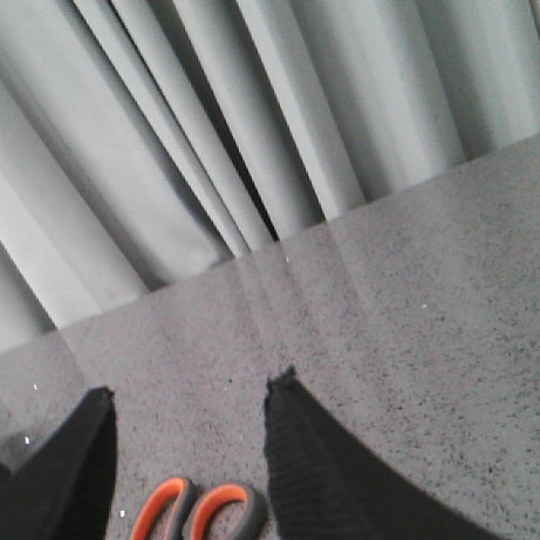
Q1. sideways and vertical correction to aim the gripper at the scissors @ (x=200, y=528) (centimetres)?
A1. 0.5 centimeters to the right; 16.7 centimeters down.

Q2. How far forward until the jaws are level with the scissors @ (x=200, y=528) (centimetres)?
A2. 14.1 centimeters.

